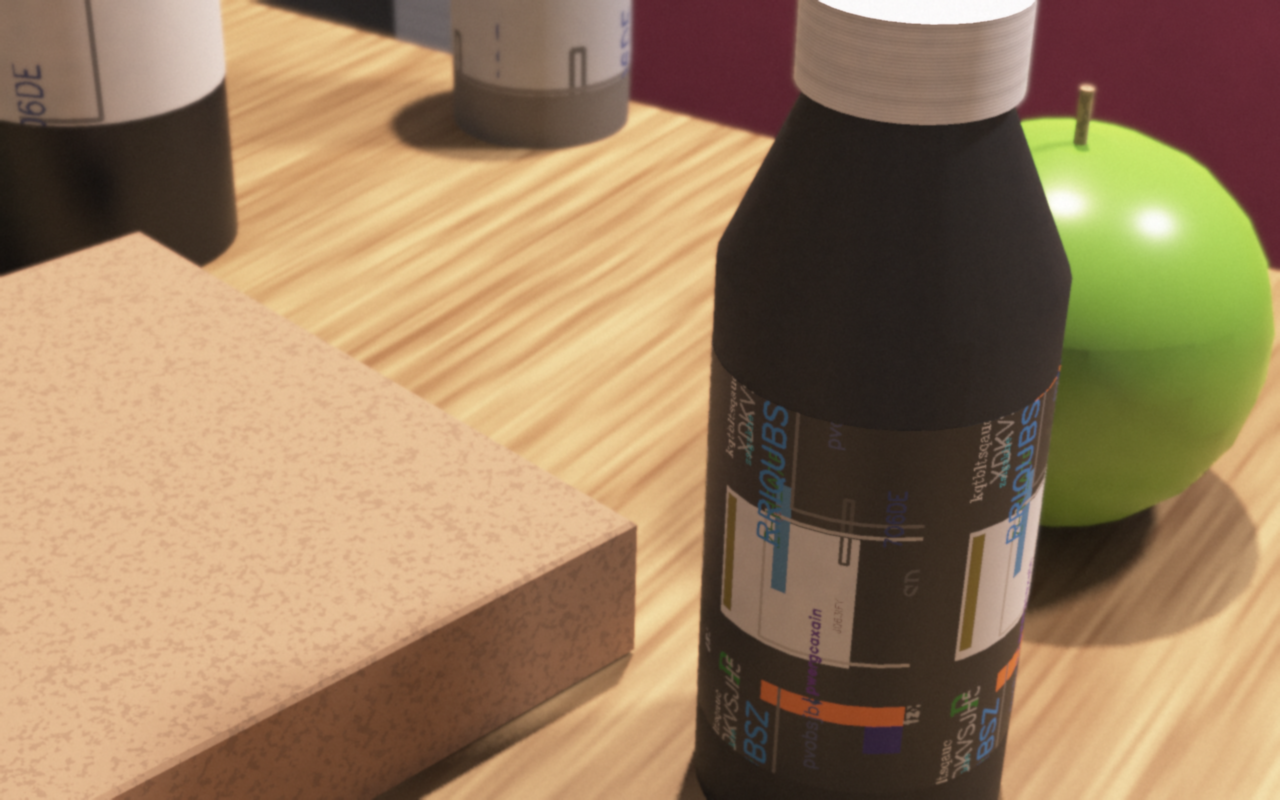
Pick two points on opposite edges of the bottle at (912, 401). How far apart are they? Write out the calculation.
True span ≈ 4.7 cm
Opposite edges: (709, 393), (1054, 407)
Span in the image = √((1054 − 709)² + (407 − 393)²) = 345 px
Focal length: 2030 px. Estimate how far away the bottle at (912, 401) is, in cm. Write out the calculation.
Depth = focal length × true span ÷ span in the image = 2030 × 4.7 ÷ 345 = 27.7 cm
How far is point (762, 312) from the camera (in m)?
0.262
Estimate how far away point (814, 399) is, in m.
0.262
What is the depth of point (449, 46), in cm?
303.8
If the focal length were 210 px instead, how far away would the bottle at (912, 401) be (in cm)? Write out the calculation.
Depth = focal length × true span ÷ span in the image = 210 × 4.7 ÷ 345 = 2.9 cm
